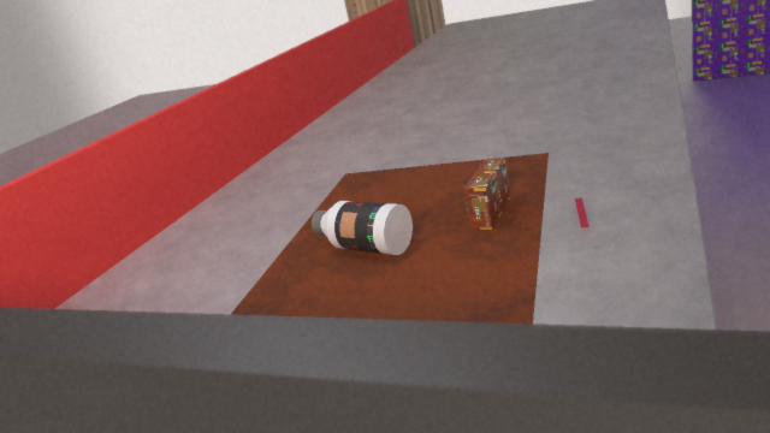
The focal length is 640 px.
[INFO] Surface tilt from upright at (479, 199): 0°
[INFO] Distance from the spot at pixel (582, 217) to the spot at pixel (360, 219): 25.0 cm
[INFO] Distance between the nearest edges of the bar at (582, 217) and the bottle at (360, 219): 18.8 cm
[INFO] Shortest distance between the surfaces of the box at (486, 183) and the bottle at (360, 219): 6.5 cm
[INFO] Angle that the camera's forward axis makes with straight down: 67°
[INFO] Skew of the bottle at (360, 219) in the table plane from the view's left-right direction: 34°
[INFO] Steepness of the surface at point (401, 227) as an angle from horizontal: 90°
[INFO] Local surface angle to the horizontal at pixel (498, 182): 89°
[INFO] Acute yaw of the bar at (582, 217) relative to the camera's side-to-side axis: 80°
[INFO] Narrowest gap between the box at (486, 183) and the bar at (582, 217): 8.2 cm
